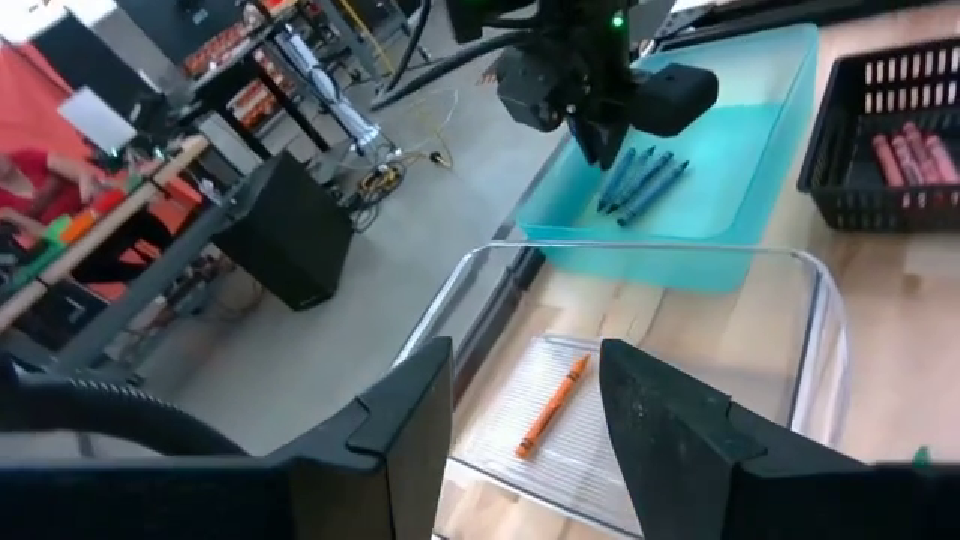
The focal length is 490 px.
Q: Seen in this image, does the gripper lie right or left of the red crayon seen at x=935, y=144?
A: Left
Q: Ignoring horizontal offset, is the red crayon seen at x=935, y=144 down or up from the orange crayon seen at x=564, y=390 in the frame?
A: Up
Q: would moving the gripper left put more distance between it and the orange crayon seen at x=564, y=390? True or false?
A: True
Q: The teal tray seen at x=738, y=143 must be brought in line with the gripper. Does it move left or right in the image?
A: Left
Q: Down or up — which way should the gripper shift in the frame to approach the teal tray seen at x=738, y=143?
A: Up
